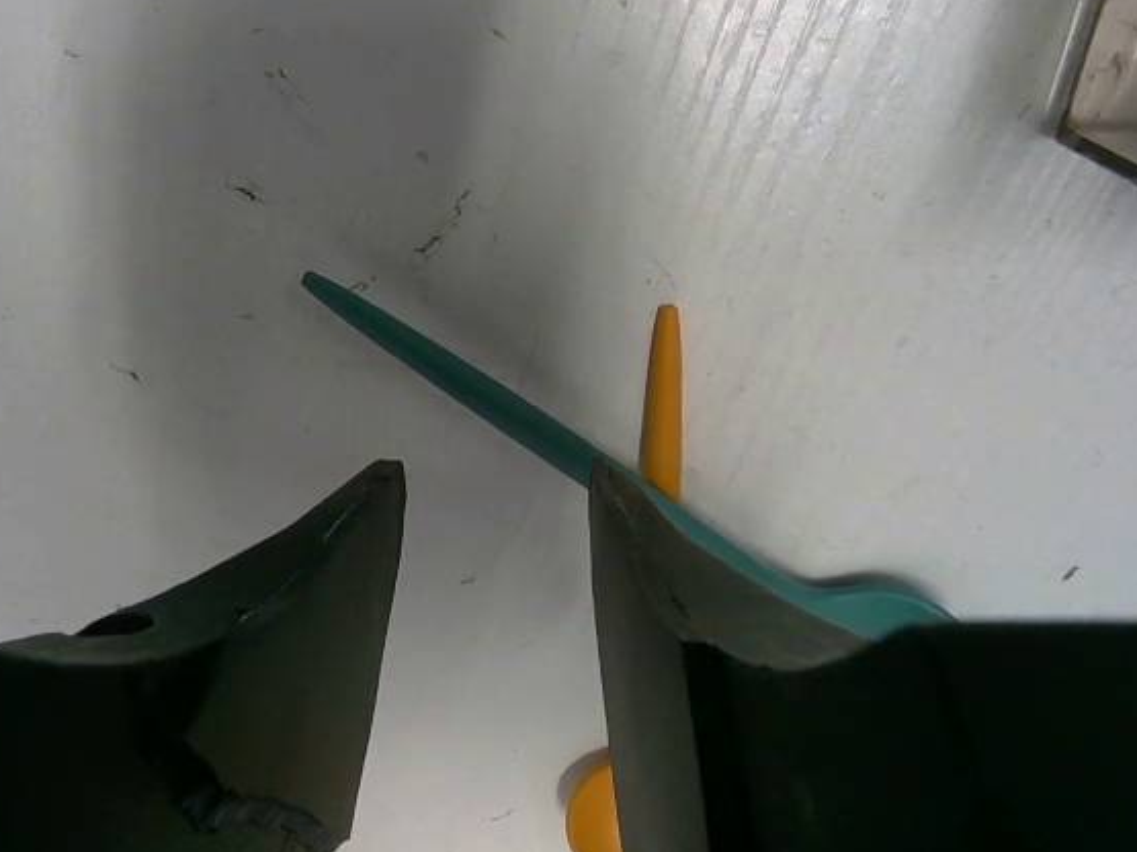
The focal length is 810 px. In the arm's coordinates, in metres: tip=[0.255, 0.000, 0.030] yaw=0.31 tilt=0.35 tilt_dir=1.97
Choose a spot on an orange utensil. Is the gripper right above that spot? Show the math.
Orange utensil: pixel (662, 394)
Going straight down, the gripper lands at: (500, 415)
Offset right in the picture ≈ 0.032 m
Offset up in the picture ≈ 0.006 m
Picture right, in the arm's axes = (cos(yaw), sin(yaw)) = (cos(0.31), sin(0.31)) = (0.952, 0.305)
Picture up, in the arm's axes = (-sin(yaw), cos(yaw)) = (-0.305, 0.952)
Move = offset right * picture right + offset up * picture up = 0.032 * (0.952, 0.305) + 0.006 * (-0.305, 0.952) = (0.029, 0.015) m
Goal = tip + move = (0.255, 0.000) + (0.029, 0.015) = (0.284, 0.015) m
Distance to move = sqrt(0.029^2 + 0.015^2) = 0.033 m
Lined up (within 0.02 m)? 0.033 >= 0.02, so no
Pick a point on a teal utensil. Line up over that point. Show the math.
Teal utensil: pixel (486, 394)
Going straight down, the gripper lands at: (500, 415)
Offset right in the picture ≈ -0.003 m
Offset up in the picture ≈ 0.005 m
Picture right, in the arm's axes = (cos(yaw), sin(yaw)) = (cos(0.31), sin(0.31)) = (0.952, 0.305)
Picture up, in the arm's axes = (-sin(yaw), cos(yaw)) = (-0.305, 0.952)
Move = offset right * picture right + offset up * picture up = -0.003 * (0.952, 0.305) + 0.005 * (-0.305, 0.952) = (-0.004, 0.004) m
Goal = tip + move = (0.255, 0.000) + (-0.004, 0.004) = (0.251, 0.004) m
Distance to move = sqrt((-0.004)^2 + 0.004^2) = 0.006 m
Lined up before moving (within 0.02 m)? 0.006 < 0.02, so yes
